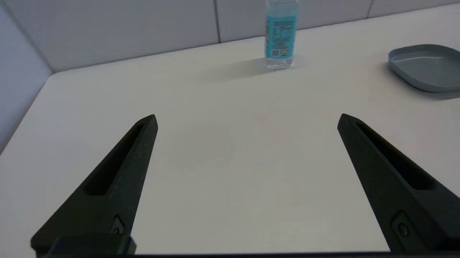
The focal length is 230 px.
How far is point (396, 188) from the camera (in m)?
0.078
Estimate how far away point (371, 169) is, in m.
0.092
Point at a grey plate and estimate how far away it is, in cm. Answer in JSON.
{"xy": [425, 63], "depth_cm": 44.7}
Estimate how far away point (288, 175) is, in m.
0.309
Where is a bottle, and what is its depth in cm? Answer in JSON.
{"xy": [275, 30], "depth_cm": 42.2}
